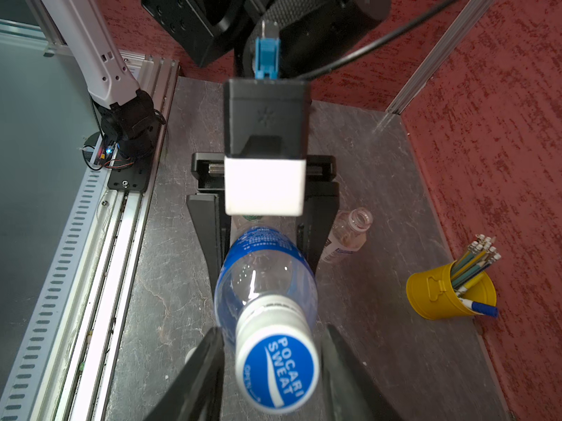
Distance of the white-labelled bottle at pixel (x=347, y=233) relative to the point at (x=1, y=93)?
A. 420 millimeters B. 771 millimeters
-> B
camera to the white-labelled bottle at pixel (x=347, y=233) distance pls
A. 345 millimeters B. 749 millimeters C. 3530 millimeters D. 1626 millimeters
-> A
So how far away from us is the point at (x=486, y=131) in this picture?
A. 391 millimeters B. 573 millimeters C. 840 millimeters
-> B
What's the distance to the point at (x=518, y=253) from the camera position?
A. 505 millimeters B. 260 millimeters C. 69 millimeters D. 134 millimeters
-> A
